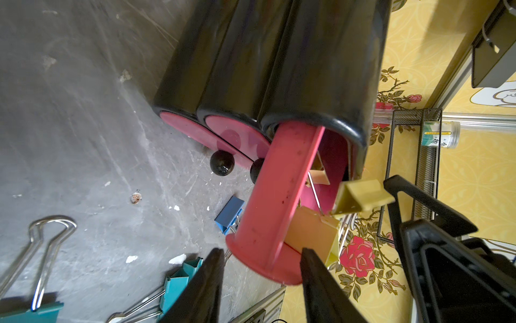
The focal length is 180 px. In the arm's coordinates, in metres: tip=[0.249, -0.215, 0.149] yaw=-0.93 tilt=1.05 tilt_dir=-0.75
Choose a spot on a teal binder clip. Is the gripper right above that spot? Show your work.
Teal binder clip: at (52, 307)
Where the gripper would land: (259, 258)
Offset right in the image ≈ -0.061 m
Offset up in the image ≈ -0.058 m
Image right, in the arm's axes = (cos(yaw), sin(yaw)) = (cos(-0.93), sin(-0.93)) = (0.598, -0.802)
Image up, in the arm's axes = (-sin(yaw), cos(yaw)) = (0.802, 0.598)
Move = offset right × image right + offset up × image up = -0.061 × (0.598, -0.802) + (-0.058) × (0.802, 0.598) = (-0.083, 0.014) m
New position = tip + move = (0.249, -0.215) + (-0.083, 0.014) = (0.166, -0.201) m
Length of the move = √((-0.083)² + 0.014²) = 0.084 m
Lined up (within 0.02 m)? 0.084 ≥ 0.02, so no
